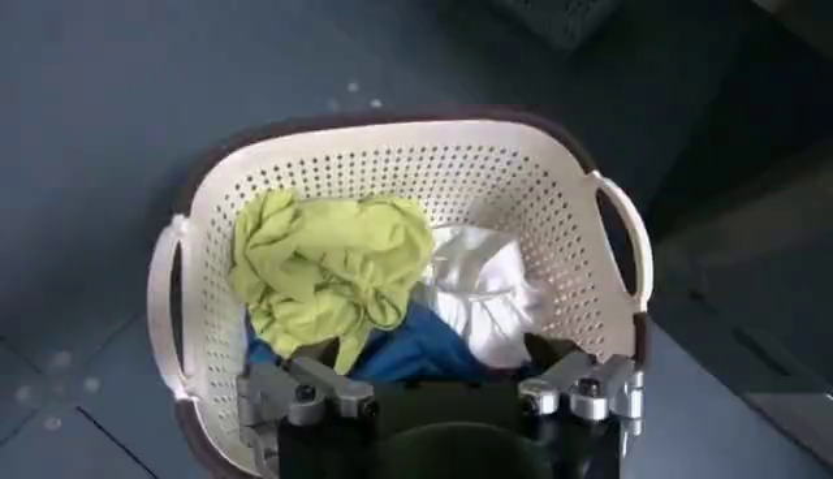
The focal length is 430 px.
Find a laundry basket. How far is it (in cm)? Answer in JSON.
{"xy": [496, 169], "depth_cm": 49.1}
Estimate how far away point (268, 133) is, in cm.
40.0
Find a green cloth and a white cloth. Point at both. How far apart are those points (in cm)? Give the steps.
Green cloth: pixel (331, 255), depth ≈ 45.2 cm
White cloth: pixel (475, 289), depth ≈ 48.9 cm
Difference across the image ≈ 16.2 cm
Depth difference = 48.9 - 45.2 = 3.7 cm
Distance = sqrt(difference across the image^2 + depth difference^2) = sqrt(16.2^2 + 3.7^2) = 16.6 cm
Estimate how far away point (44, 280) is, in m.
0.56
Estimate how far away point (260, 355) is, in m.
0.45
